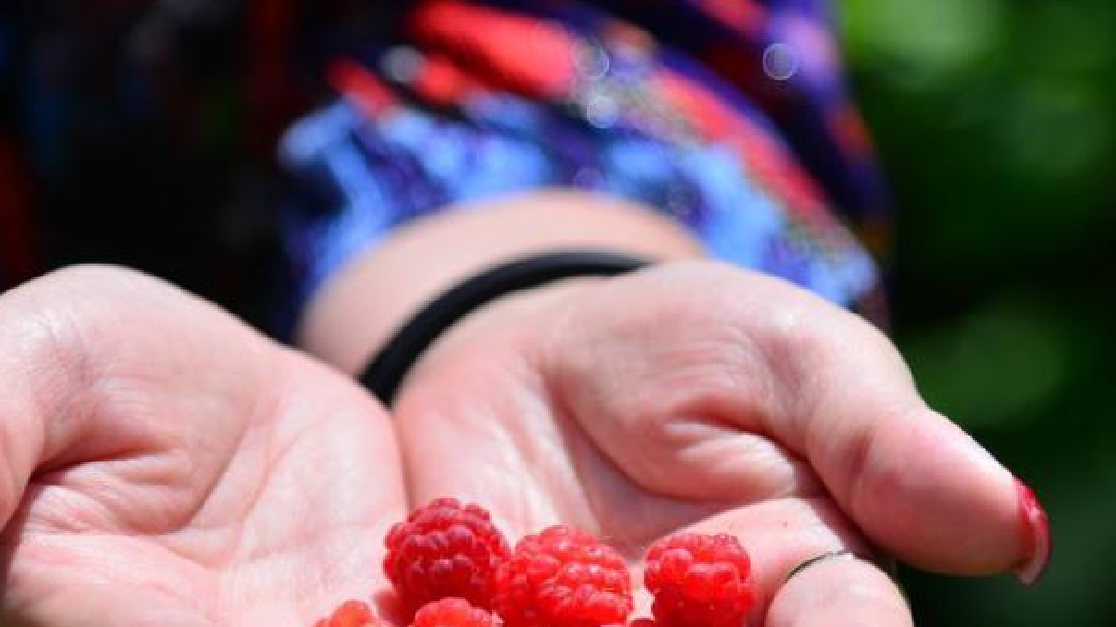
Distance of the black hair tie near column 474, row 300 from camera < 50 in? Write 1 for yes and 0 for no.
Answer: 1
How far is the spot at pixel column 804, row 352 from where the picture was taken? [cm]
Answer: ~49.2 cm
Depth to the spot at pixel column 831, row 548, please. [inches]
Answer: ~19.1 in
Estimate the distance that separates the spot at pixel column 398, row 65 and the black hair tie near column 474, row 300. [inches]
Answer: ~2.6 in
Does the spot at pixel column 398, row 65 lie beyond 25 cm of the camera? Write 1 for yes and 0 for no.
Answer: 1
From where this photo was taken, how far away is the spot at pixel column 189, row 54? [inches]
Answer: ~23.9 in
